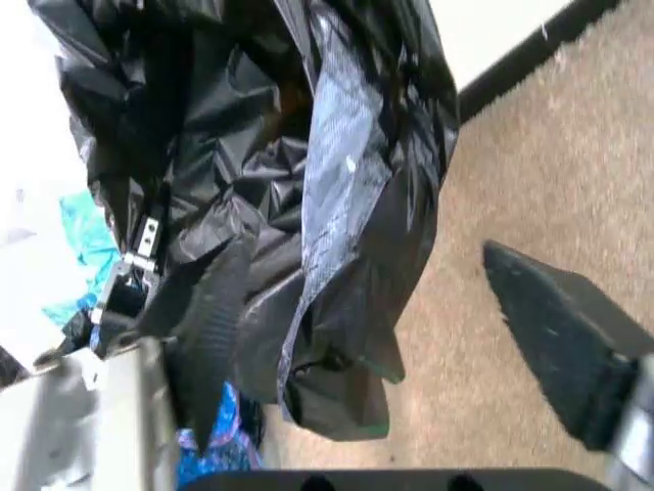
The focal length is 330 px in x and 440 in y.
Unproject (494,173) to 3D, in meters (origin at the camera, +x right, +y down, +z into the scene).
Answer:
(0.270, -0.091, 0.527)

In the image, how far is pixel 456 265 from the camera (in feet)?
1.73

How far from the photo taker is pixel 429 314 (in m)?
0.53

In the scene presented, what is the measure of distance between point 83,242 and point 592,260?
0.80 metres

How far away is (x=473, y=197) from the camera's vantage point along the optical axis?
53.9cm

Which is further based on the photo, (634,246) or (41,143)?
(41,143)

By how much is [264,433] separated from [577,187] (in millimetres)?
640

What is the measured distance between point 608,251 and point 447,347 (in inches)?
8.59

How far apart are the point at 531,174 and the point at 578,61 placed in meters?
0.14

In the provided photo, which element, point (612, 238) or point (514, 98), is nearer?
point (612, 238)

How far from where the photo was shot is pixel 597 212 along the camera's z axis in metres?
0.42

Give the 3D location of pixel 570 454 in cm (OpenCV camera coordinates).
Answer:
(27.9, 17.3, 37.5)

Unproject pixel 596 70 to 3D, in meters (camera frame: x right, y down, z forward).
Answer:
(0.381, -0.189, 0.462)

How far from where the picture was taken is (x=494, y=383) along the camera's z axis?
44.5 centimetres

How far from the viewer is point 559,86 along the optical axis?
49.1 centimetres

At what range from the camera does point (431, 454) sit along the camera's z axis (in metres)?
0.48

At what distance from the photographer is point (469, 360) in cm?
47.4

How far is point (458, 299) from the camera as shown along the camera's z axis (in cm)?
51.0

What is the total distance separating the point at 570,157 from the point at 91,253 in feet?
2.58

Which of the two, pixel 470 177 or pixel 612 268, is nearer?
pixel 612 268

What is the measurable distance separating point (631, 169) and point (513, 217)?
0.441ft
